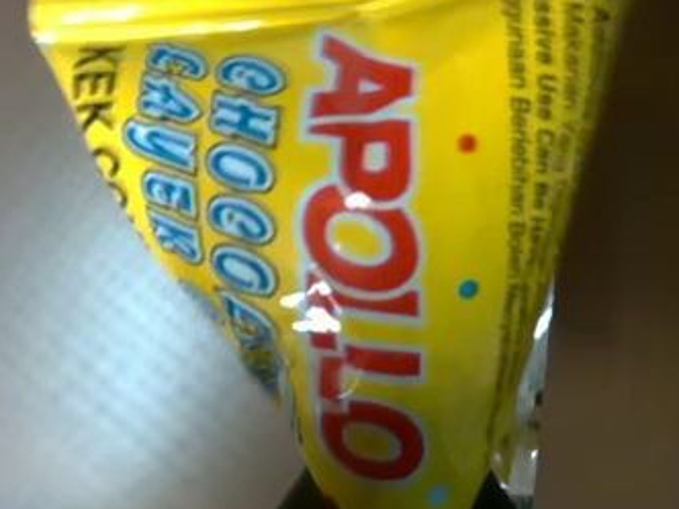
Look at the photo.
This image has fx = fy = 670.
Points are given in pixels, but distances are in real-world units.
The Euclidean distance from point (453,219) to point (428,332) measures 0.013 metres.
The Euclidean distance from point (13,332) to point (432,205) measures 0.152 metres.
The Euclidean distance from point (365,456) to point (661,330) measures 0.131 metres.
The camera is separated from point (129,285) by 0.181 metres.
Of point (432,205) and point (13,332), the one sitting further away is point (13,332).
Out of point (661,330) and point (428,332), closest to the camera is point (428,332).
